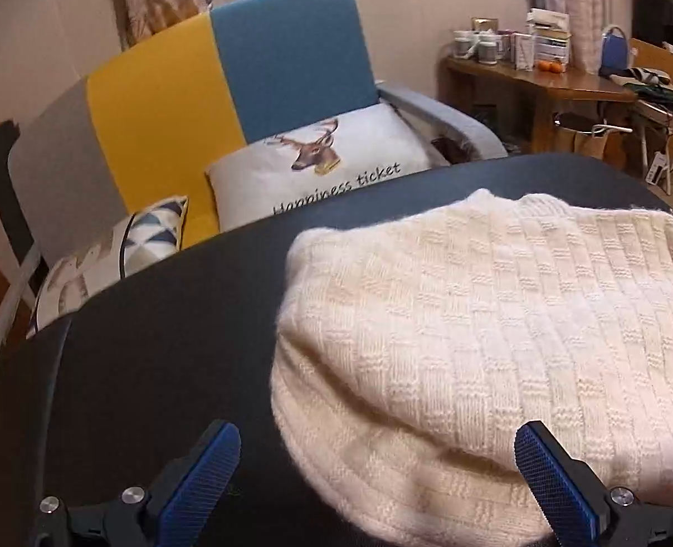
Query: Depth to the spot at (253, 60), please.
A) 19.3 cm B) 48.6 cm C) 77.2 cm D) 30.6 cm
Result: C
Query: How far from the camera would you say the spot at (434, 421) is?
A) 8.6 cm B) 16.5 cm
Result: B
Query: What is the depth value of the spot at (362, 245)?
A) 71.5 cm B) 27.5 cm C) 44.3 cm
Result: B
